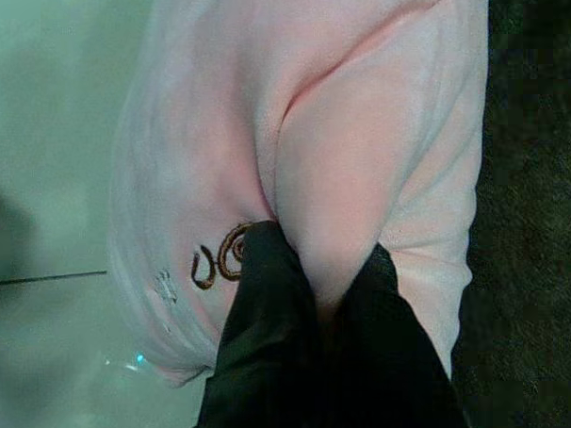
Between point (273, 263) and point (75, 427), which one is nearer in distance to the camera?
point (273, 263)

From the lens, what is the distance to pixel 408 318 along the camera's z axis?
0.06m

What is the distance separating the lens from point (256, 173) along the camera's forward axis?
0.298ft

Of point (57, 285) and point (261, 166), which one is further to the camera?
point (57, 285)

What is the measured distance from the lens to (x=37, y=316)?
15.38 inches

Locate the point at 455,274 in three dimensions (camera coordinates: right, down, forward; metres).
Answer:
(0.053, 0.019, 0.119)

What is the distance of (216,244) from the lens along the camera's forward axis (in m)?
0.11

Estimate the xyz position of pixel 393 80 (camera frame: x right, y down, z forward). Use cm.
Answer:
(2.0, -2.5, 7.2)

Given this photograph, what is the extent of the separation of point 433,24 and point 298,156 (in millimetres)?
40

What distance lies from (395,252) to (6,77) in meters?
0.50

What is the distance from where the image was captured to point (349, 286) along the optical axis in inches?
2.62

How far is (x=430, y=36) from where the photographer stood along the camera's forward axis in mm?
78

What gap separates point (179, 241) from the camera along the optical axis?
12.5 centimetres

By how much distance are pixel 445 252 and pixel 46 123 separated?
1.492ft

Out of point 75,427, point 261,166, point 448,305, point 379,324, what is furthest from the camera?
point 75,427

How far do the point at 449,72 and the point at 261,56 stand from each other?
0.04 meters

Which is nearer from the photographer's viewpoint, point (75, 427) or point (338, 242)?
point (338, 242)

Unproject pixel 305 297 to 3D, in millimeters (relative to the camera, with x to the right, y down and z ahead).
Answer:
(3, 13, 62)

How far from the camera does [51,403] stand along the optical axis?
379mm

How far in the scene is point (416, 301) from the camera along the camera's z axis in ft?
0.36

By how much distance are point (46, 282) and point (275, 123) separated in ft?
1.35

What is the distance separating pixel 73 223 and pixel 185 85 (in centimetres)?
35.3

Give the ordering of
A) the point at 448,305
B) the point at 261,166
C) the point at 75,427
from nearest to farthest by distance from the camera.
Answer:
the point at 261,166
the point at 448,305
the point at 75,427
